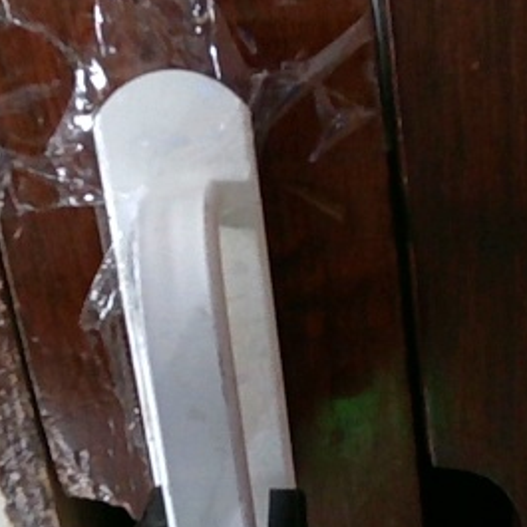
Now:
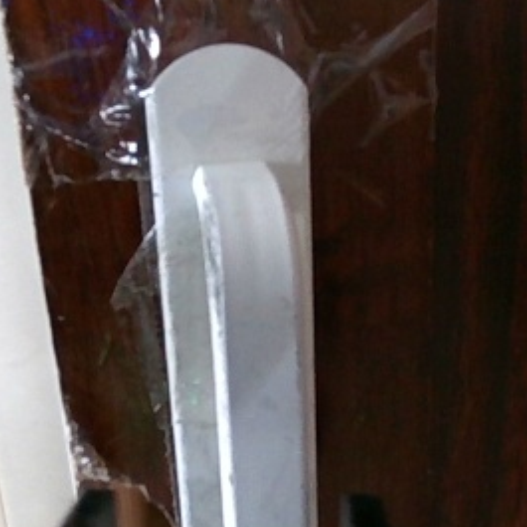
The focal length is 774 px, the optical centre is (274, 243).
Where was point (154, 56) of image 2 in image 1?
moved
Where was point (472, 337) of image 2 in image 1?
out of view
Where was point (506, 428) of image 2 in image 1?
out of view
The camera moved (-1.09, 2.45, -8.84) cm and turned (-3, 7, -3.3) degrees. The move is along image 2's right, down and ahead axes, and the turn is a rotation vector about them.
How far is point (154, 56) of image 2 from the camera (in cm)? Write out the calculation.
In image 1: it moved, so can't triangulate
Depth by eye ≈ 13.8 cm
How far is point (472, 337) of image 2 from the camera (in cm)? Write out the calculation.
In image 1: out of view, so can't triangulate
Depth by eye ≈ 27.3 cm
